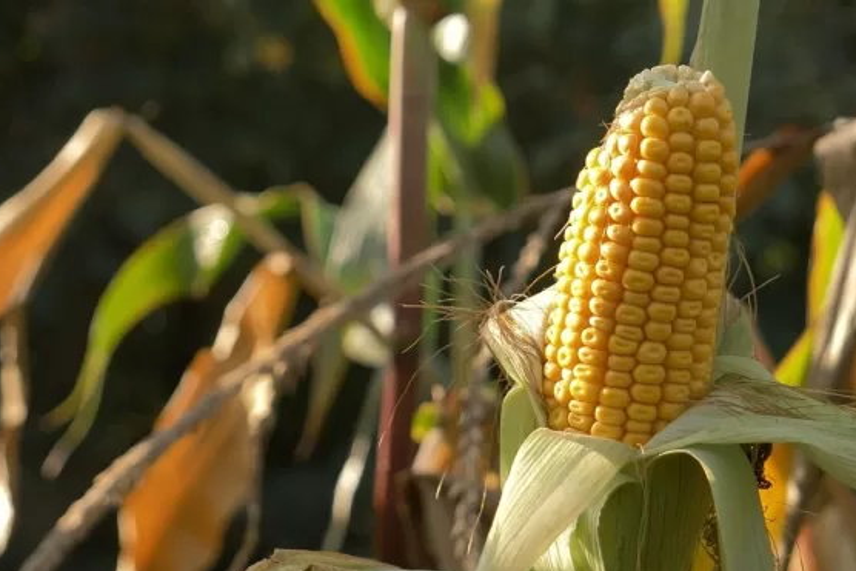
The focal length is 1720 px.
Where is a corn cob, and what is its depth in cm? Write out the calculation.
Location: (644, 260)
Opposite edges: (604, 436), (687, 66)
Size in the image = sqrt((687 - 604)**2 + (436 - 66)**2) = 379 px
Actual size ~ 13.7 cm
Depth = focal length * actual size / size in the image = 1720 * 13.7 / 379 = 62.2 cm
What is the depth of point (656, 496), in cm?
64.5
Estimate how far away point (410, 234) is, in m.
1.001
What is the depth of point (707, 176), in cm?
61.1
